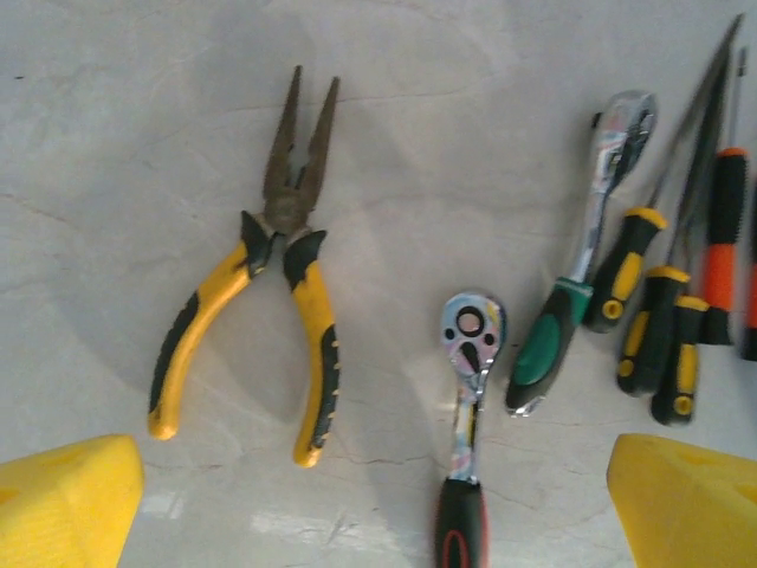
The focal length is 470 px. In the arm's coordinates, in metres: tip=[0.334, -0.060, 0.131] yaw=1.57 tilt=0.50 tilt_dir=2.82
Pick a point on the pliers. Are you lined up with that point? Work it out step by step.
Pliers: at (290, 201)
Going straight down, the gripper lands at: (333, 376)
Offset right in the picture ≈ -0.017 m
Offset up in the picture ≈ 0.071 m
Picture right, in the arm's axes = (cos(yaw), sin(yaw)) = (cos(1.57), sin(1.57)) = (0.001, 1.000)
Picture up, in the arm's axes = (-sin(yaw), cos(yaw)) = (-1.000, 0.001)
Move = offset right × picture right + offset up × picture up = -0.017 × (0.001, 1.000) + 0.071 × (-1.000, 0.001) = (-0.071, -0.017) m
New position = tip + move = (0.334, -0.060) + (-0.071, -0.017) = (0.263, -0.077) m
Length of the move = √((-0.071)² + (-0.017)²) = 0.073 m
Lined up (within 0.02 m)? 0.073 ≥ 0.02, so no
